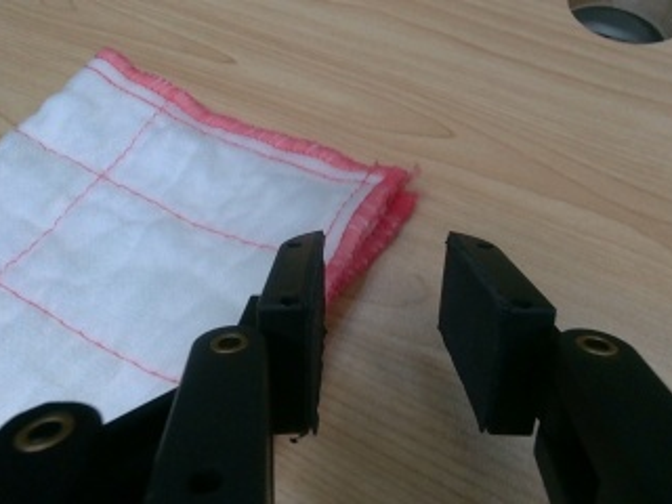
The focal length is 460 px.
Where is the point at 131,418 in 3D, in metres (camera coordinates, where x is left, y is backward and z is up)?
(0.029, -0.066, -0.024)

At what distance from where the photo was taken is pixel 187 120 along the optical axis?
0.179 metres

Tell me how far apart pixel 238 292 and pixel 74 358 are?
5.2cm

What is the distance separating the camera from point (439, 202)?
0.516 ft

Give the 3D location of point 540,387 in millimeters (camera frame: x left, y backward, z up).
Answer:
(-33, -73, -22)

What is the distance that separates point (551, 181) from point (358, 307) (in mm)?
82

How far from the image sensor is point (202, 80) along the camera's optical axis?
192 mm

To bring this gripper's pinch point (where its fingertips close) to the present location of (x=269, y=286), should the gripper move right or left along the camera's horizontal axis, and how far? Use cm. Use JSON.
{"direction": "left", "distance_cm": 2.1}

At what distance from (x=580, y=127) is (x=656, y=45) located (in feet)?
0.197

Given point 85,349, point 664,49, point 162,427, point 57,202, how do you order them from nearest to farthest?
point 162,427
point 85,349
point 57,202
point 664,49

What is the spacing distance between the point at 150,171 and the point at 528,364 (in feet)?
0.481

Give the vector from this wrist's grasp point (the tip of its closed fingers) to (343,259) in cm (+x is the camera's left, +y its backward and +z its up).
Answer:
(0.7, -3.0, 0.4)

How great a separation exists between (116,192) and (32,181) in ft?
0.107

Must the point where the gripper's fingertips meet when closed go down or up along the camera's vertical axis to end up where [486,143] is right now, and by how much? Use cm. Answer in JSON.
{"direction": "up", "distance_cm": 4.6}

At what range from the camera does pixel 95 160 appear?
172 millimetres

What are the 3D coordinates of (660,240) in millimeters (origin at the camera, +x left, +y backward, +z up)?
(-105, -146, 4)

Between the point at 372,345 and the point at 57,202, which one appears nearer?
the point at 372,345

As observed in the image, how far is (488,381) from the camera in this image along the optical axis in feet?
0.249

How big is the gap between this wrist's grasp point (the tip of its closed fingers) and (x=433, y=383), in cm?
4.0

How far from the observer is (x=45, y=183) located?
0.168m

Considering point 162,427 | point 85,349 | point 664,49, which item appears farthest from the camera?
point 664,49

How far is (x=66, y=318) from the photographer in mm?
145

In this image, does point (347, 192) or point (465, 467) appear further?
point (347, 192)

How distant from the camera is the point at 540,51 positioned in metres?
0.189

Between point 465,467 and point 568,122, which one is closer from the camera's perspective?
point 465,467

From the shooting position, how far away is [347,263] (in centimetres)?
14.3

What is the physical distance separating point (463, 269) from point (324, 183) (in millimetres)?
85
